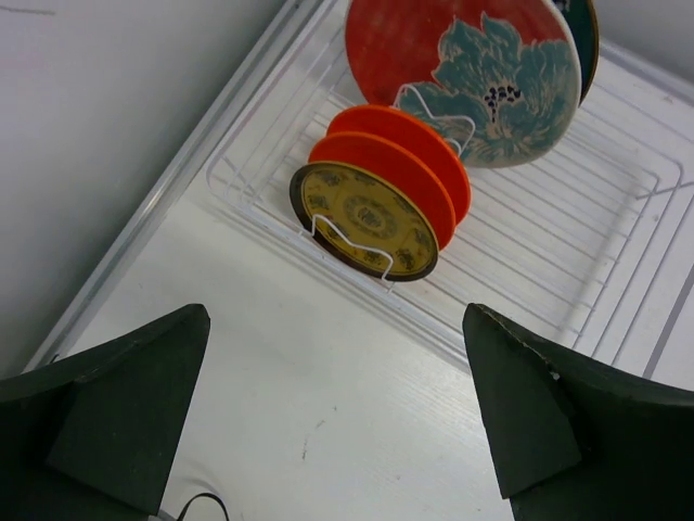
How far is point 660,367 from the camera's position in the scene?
44.2 cm

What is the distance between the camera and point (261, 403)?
1.420 ft

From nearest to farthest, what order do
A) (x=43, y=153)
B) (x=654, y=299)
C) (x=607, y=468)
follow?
1. (x=607, y=468)
2. (x=43, y=153)
3. (x=654, y=299)

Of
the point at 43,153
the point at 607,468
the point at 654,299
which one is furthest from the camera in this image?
the point at 654,299

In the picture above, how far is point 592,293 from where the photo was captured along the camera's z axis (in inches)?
17.93

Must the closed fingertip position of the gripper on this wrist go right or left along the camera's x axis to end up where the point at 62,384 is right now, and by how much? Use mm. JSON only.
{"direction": "left", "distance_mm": 48}

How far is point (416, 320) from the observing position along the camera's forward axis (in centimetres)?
44.8

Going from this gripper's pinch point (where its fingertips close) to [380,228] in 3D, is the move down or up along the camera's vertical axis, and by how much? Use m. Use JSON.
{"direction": "up", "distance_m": 0.051}

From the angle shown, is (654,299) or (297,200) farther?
(654,299)

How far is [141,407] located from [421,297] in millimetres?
372

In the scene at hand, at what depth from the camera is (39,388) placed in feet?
0.249

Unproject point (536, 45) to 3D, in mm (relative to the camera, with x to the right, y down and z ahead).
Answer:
(138, -164, 311)

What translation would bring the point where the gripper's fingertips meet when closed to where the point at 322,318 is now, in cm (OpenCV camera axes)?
(-2.3, 3.9, 29.9)

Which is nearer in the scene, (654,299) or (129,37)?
(129,37)

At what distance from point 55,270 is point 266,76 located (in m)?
0.336

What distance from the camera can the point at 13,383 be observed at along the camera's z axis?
0.080m

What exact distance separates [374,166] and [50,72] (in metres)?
0.295

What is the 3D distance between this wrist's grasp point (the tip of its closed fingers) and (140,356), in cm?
6.5

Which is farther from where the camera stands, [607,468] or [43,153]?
[43,153]

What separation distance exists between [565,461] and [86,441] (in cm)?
9.3

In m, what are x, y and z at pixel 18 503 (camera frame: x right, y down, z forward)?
(-0.055, 0.039, 0.069)

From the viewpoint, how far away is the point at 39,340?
52.3 cm

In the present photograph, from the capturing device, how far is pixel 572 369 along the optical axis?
0.281ft

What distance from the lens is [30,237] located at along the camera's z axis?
43.7cm

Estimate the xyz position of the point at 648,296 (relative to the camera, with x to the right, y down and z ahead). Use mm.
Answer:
(325, 33, 455)

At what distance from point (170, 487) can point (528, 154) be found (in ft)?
1.553

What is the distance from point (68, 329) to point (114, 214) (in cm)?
15.1
